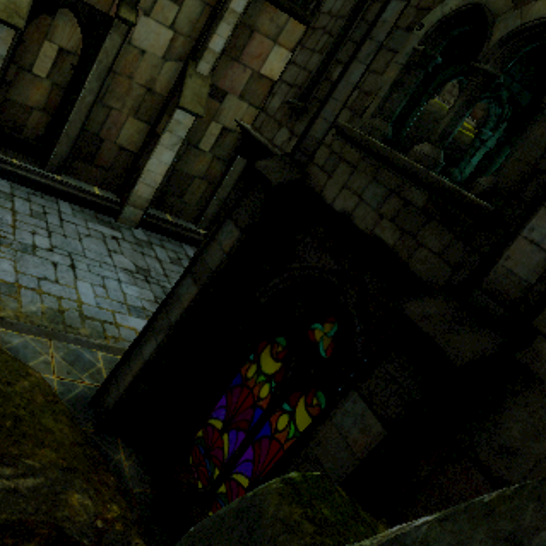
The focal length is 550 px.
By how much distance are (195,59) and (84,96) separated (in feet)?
12.2

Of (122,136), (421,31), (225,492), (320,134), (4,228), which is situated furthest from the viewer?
(122,136)

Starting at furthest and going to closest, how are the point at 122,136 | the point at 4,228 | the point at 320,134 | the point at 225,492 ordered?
1. the point at 122,136
2. the point at 4,228
3. the point at 225,492
4. the point at 320,134

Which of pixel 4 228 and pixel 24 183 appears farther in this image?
pixel 24 183

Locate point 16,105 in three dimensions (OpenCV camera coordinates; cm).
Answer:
(-785, -514, 1519)

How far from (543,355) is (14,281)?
10.2m

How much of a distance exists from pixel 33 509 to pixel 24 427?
124 centimetres

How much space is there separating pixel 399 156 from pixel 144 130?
42.3 ft

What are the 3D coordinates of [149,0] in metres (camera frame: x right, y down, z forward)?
(-3.70, -8.22, 15.34)

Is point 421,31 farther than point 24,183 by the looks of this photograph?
No

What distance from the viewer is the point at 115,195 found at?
18.2 m

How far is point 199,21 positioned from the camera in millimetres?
16347

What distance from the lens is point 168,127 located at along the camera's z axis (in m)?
16.8

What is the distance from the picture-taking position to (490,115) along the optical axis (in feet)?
39.4

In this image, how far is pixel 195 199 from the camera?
19.8 meters

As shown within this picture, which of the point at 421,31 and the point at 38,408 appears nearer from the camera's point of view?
the point at 421,31

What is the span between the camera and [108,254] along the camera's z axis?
15.4 metres

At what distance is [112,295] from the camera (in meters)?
13.6

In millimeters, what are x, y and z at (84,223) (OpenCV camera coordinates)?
(-5887, -1550, 16203)

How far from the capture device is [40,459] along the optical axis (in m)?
7.31

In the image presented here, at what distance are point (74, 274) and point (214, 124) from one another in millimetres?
7979

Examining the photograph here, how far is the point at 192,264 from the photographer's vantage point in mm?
8691

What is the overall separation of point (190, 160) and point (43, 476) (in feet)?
44.3
